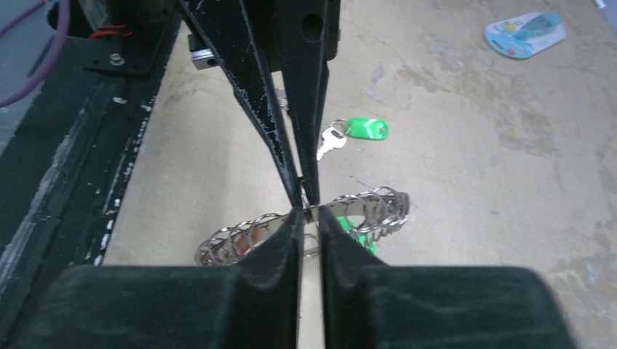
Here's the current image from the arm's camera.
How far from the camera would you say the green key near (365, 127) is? 348 mm or so.
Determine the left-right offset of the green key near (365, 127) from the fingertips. It's 58 mm right.
